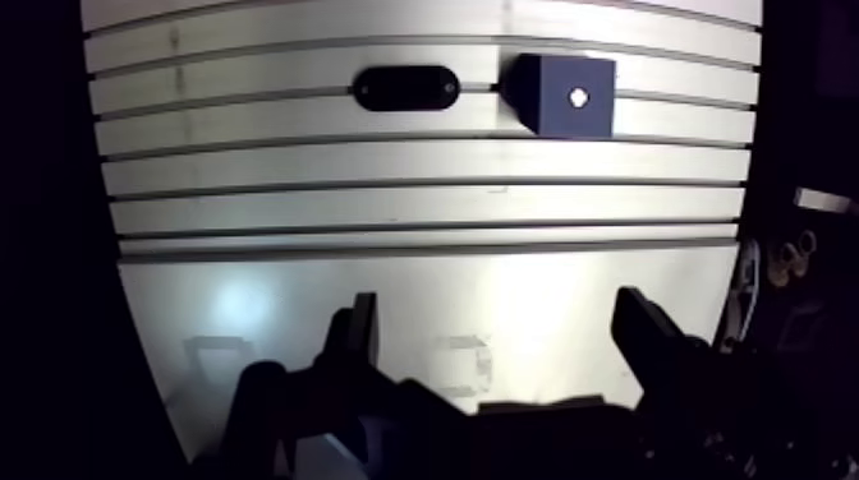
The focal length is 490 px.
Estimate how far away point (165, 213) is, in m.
0.519
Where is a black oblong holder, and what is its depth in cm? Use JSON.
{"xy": [407, 88], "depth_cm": 45.9}
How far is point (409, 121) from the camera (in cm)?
48.8
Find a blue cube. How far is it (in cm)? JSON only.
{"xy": [565, 95], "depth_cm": 41.2}
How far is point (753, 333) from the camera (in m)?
1.811
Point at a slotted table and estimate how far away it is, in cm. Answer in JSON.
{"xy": [422, 204], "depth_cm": 52.4}
